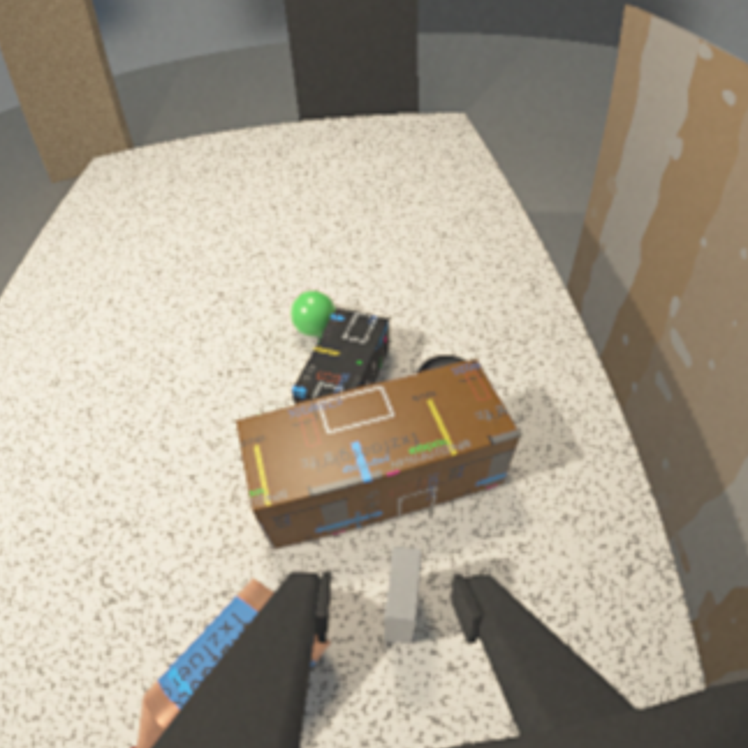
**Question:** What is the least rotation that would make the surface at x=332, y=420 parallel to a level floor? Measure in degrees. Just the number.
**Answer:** 0

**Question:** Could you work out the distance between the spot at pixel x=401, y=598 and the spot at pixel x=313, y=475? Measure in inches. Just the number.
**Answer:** 3.7

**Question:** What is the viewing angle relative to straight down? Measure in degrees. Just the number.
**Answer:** 41

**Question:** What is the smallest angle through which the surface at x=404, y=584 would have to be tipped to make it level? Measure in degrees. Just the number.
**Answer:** 0

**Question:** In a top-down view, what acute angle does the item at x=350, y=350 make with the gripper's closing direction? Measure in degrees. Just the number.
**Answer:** 71

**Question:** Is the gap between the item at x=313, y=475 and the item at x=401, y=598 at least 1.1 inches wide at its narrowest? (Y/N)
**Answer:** Y

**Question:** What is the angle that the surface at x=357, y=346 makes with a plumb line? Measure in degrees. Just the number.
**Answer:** 90

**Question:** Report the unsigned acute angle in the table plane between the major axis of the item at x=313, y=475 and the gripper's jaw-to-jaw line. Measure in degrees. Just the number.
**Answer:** 17

